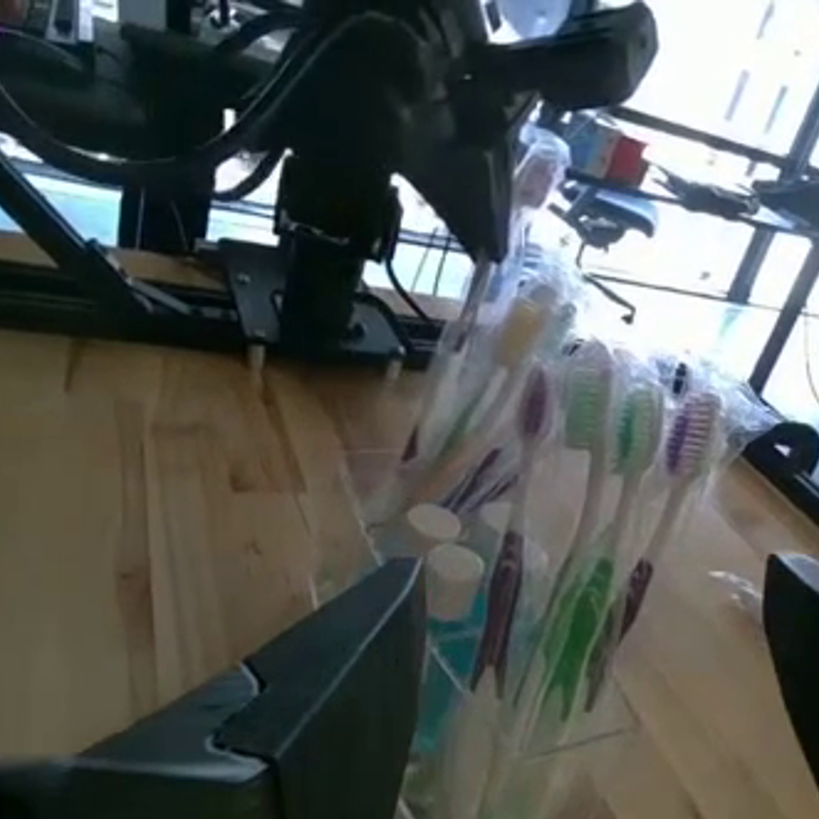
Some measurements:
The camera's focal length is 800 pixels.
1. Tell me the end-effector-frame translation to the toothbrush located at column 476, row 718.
Left by 3.1 cm, down by 13.4 cm and forward by 13.5 cm.
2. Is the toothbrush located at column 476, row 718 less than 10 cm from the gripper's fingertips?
No.
